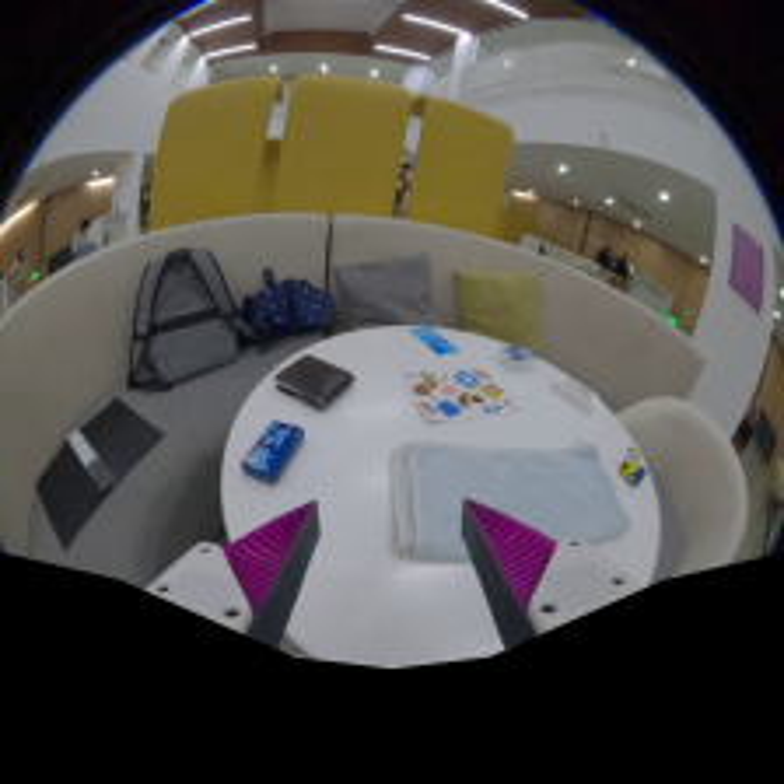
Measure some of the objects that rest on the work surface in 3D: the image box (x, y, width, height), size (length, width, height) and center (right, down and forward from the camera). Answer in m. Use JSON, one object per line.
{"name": "blue tissue pack", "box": [242, 420, 62, 63], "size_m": [0.092, 0.053, 0.023], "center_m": [-0.161, 0.083, 0.392]}

